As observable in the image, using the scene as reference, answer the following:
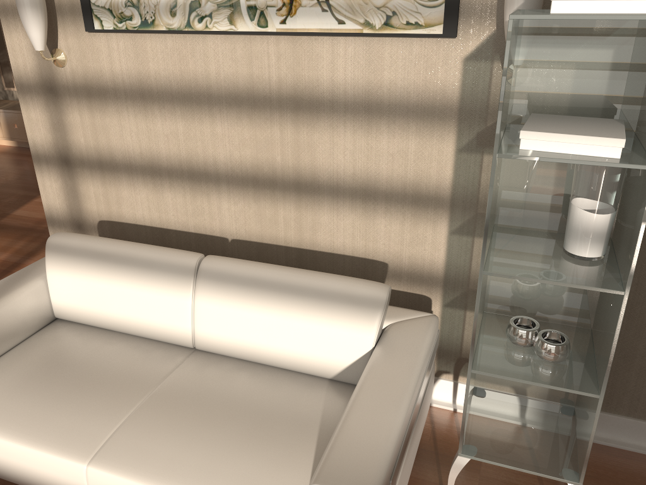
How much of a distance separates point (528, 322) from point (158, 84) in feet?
5.63

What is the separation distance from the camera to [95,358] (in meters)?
2.11

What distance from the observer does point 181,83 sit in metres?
2.30

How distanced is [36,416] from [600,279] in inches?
69.4

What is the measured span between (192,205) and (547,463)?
1.74 m

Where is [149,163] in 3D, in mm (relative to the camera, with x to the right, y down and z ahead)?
(-782, -356, 2517)

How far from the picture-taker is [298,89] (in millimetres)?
2137

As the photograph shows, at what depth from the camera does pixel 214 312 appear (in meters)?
2.07

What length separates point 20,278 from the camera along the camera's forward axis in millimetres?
2316

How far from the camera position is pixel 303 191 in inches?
90.6

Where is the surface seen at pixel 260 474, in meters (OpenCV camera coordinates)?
(-0.18, 0.66, 1.60)

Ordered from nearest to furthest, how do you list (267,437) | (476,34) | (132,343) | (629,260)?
(629,260), (267,437), (476,34), (132,343)

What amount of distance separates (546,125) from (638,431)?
1.45 meters

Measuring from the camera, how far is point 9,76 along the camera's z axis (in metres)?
6.88

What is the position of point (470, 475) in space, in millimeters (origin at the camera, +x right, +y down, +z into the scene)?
(552, 867, 2087)

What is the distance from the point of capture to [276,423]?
1779mm

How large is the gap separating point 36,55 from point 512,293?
88.7 inches

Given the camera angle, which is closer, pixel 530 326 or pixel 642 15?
pixel 642 15

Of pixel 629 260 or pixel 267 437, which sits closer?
pixel 629 260

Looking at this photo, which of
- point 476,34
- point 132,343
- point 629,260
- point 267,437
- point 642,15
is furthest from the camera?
point 132,343

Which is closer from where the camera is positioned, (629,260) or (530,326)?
(629,260)

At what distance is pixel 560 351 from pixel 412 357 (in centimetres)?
44

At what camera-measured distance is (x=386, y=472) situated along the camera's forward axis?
139cm
